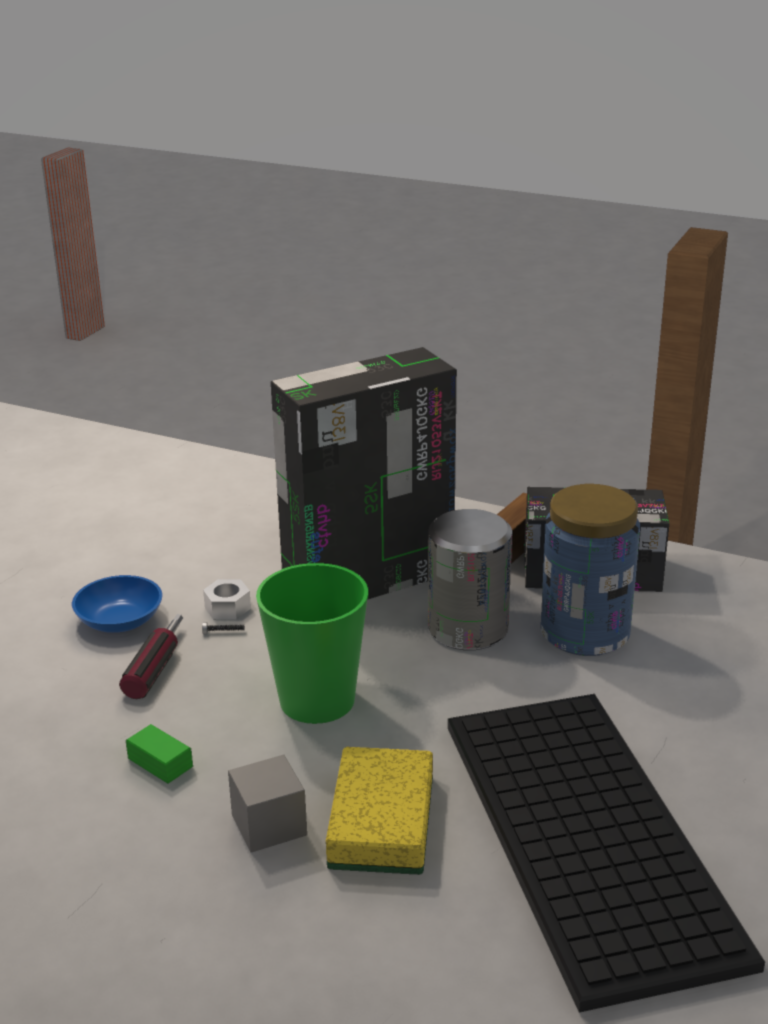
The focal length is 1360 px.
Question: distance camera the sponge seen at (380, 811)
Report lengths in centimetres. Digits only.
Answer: 100.5

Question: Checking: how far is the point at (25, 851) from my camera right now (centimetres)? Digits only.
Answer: 101.3

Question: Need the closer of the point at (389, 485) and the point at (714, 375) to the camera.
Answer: point at (389, 485)

